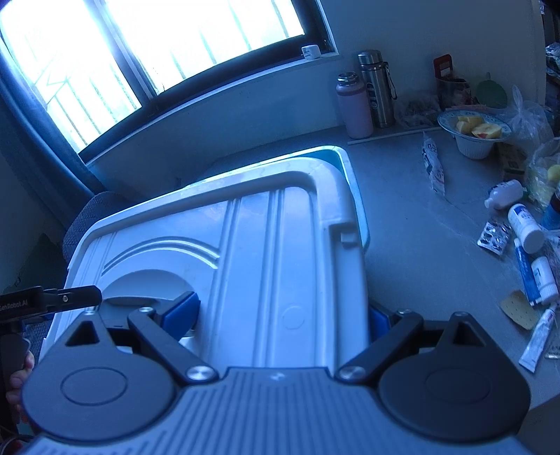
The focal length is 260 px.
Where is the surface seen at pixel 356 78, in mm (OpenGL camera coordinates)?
(208, 414, -571)

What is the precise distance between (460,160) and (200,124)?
801 mm

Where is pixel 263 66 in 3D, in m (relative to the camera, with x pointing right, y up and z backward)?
(-0.047, 0.590, -0.768)

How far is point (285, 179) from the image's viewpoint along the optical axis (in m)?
0.155

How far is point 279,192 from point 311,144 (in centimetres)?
65.4

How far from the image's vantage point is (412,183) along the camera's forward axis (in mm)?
502

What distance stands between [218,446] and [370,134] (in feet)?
2.526

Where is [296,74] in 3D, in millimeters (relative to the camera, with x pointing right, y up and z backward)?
(59, 480, -665)

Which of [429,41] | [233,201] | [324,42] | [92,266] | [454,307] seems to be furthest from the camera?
[324,42]

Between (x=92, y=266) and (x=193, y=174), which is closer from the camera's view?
(x=92, y=266)

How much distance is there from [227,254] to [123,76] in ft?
3.674

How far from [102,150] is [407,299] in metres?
1.347

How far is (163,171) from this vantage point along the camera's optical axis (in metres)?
0.974

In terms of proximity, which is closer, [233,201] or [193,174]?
[233,201]

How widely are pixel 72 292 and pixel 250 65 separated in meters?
0.896

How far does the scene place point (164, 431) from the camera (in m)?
0.035

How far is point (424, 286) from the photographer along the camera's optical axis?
353mm

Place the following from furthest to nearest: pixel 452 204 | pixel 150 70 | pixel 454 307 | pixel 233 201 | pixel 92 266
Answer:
pixel 150 70 > pixel 452 204 > pixel 454 307 > pixel 92 266 > pixel 233 201

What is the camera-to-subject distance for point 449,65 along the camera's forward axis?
0.513 metres

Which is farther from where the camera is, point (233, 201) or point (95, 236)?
point (95, 236)

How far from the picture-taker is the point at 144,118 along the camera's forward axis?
2.953 ft

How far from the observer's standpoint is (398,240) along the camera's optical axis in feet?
1.404

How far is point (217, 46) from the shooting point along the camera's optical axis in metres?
0.751
